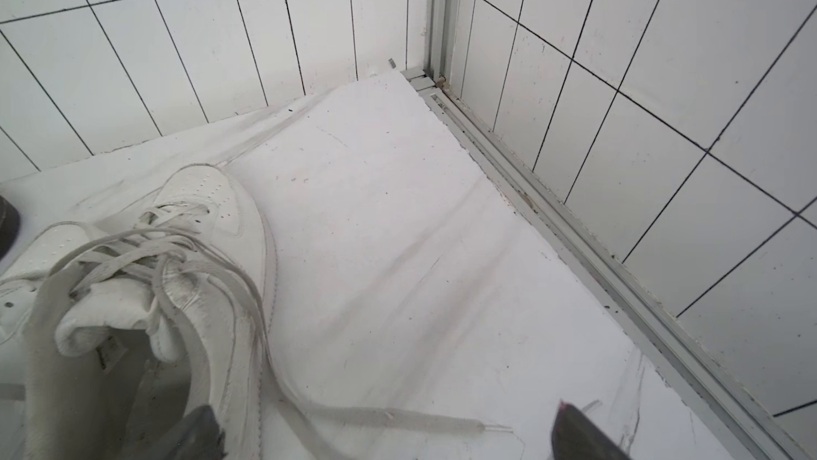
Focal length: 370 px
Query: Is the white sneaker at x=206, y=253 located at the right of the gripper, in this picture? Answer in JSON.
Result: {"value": false}
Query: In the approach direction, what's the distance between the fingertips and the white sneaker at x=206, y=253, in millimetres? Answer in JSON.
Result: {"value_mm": 130}
